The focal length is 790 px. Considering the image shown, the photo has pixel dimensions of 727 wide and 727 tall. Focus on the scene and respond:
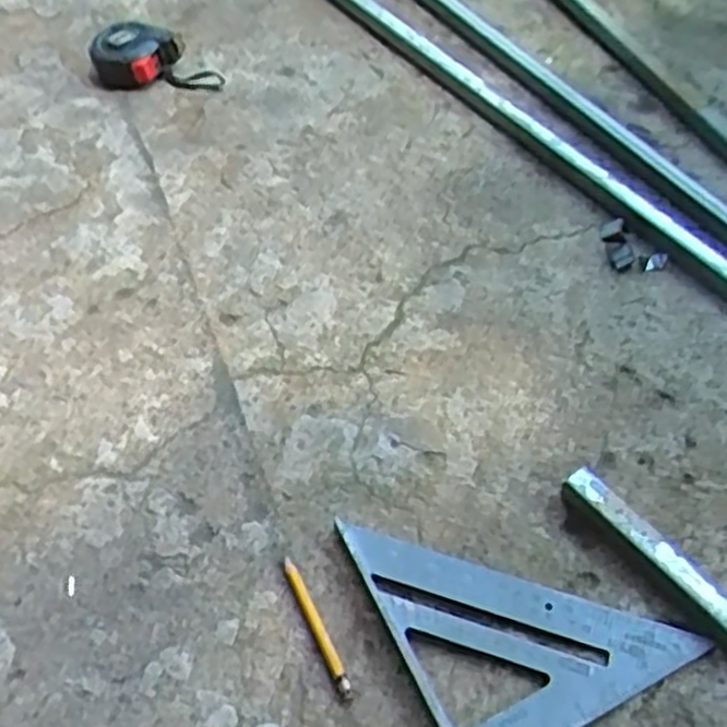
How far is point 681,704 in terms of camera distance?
478 mm

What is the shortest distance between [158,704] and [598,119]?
66.9 cm

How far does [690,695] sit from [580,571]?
0.311ft

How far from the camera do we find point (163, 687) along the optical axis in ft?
1.62

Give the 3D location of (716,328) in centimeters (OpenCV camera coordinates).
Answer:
(29.9, -3.0, 65.8)

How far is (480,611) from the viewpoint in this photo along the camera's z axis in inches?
19.99

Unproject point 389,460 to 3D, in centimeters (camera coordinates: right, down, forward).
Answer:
(1.9, 7.1, 58.4)

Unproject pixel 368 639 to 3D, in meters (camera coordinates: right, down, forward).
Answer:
(0.003, 0.175, 0.510)

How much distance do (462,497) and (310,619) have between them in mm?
135

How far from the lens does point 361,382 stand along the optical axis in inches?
24.57

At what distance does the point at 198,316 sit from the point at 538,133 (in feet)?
1.27

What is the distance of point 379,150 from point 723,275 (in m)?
0.35

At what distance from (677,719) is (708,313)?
0.34m

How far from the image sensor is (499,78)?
35.04 inches

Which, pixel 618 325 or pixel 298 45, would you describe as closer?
pixel 618 325

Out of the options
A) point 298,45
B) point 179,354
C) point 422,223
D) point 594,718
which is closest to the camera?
point 594,718

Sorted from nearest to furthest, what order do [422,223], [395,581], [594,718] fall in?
1. [594,718]
2. [395,581]
3. [422,223]

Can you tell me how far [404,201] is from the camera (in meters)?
0.75

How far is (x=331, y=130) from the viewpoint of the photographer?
81.2cm

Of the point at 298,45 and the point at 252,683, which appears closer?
the point at 252,683

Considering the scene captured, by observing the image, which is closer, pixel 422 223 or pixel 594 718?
pixel 594 718

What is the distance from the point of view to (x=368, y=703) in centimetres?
48.5

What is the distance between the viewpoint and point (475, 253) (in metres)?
0.71
